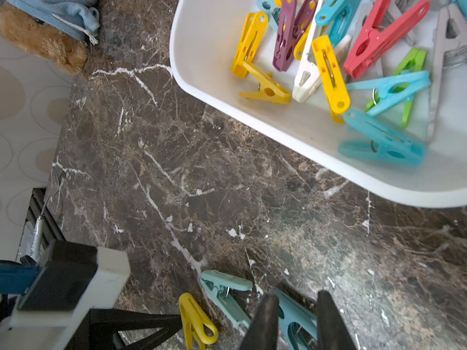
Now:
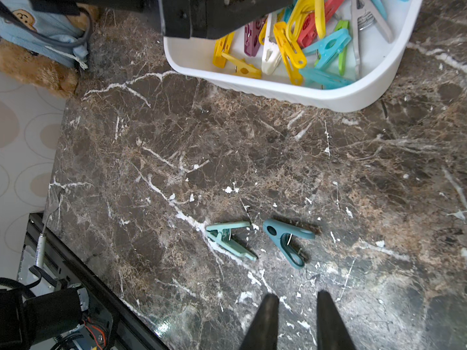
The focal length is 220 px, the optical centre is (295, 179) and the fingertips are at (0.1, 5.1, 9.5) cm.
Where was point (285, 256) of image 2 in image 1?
[290, 344]
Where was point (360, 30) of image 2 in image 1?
[444, 69]
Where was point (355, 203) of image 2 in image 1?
[396, 309]
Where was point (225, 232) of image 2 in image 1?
[222, 288]
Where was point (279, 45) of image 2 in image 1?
[319, 68]
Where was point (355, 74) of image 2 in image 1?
[426, 133]
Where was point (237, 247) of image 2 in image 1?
[234, 308]
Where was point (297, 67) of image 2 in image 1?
[336, 112]
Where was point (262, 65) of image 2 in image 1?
[294, 89]
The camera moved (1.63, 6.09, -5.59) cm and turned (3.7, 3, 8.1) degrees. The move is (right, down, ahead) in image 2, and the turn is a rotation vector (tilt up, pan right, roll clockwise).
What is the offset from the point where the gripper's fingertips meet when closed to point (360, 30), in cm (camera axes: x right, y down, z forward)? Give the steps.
Match in image 1: (444, 69)
Lens distortion: small
With the camera's turn undone = (444, 69) rotated by (-3.7, -3, -8.1) degrees = (409, 72)
Parallax in x = 409 − 360 = 49 px
Pixels from centre = 409 − 295 = 114 px
Depth = (focal length × move right − pixels from centre × move ahead) ÷ parallax = (220 × 1.63 − 114 × (-5.59)) ÷ 49 = (358.6 − (-637.26)) ÷ 49 = 995.86 ÷ 49 = 20.3 cm
Right of the camera ≈ 6.0 cm
Down from the camera ≈ -12.9 cm
From the fingertips = (right, down, depth) − fingertips = (6.0, -12.9, 20.3) − (0.1, 5.1, 9.5) = (5.9, -18.0, 10.8) cm
Would the fingertips close on that exact spot? no
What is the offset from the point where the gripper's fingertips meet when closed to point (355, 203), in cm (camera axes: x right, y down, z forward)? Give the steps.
Match in image 1: (396, 309)
Lens distortion: small
With the camera's turn undone = (396, 309) rotated by (-3.7, -3, -8.1) degrees = (404, 310)
Parallax in y = 310 − 203 = 107 px
Pixels from centre = 310 − 179 = 131 px
Depth = (focal length × move down − pixels from centre × move ahead) ÷ parallax = (220 × 6.09 − 131 × (-5.59)) ÷ 107 = (1339.8 − (-732.29)) ÷ 107 = 2072.09 ÷ 107 = 19.4 cm
Right of the camera ≈ 5.3 cm
Down from the camera ≈ 1.9 cm
From the fingertips = (right, down, depth) − fingertips = (5.3, 1.9, 19.4) − (0.1, 5.1, 9.5) = (5.2, -3.2, 9.9) cm
Would the fingertips close on that exact spot? no
